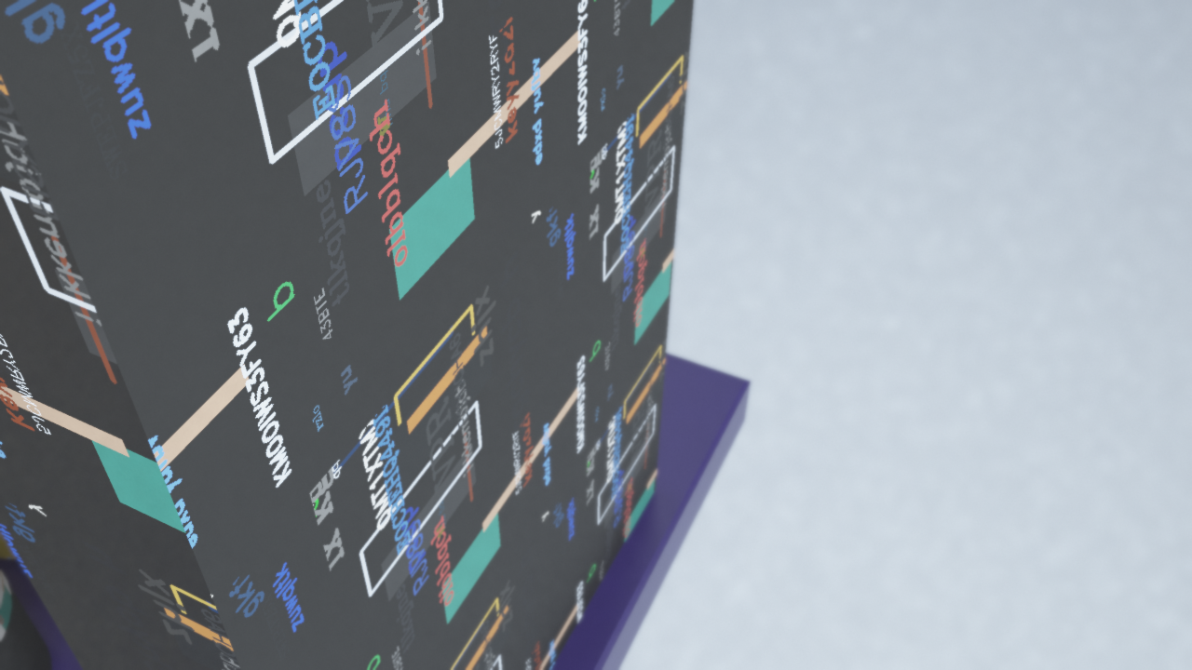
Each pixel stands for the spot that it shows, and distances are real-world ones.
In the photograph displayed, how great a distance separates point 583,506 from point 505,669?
0.055 m

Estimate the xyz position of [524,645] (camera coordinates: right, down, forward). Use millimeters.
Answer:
(-22, 95, 351)

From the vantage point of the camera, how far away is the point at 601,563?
40.4 centimetres

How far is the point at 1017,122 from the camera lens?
2.165 metres

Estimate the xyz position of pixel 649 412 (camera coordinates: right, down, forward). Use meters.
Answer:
(0.019, 0.027, 0.397)

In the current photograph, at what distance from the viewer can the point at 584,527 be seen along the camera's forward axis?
0.369 meters

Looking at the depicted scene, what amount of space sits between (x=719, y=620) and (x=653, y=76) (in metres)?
1.186

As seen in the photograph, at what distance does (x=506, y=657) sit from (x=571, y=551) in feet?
0.137

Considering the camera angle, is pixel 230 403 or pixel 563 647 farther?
pixel 563 647

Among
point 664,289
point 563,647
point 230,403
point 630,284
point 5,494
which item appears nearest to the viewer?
point 230,403

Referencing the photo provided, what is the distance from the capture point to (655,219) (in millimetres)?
330

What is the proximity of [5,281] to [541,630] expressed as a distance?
0.247 metres

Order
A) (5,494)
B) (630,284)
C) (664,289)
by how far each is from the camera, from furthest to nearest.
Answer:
(664,289) → (630,284) → (5,494)

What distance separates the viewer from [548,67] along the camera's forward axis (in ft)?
0.758

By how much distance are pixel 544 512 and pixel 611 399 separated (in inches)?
1.72

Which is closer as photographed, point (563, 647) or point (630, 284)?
point (630, 284)

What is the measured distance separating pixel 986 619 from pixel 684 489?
3.575 feet

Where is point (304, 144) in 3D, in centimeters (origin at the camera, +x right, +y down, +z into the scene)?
(-4.2, -2.7, 16.5)

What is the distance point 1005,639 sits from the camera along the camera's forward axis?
1.379 m

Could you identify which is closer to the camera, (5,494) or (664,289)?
(5,494)

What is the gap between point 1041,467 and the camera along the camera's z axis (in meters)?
1.569

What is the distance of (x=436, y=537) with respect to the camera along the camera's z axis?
258 millimetres

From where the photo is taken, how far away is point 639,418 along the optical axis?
0.387 meters
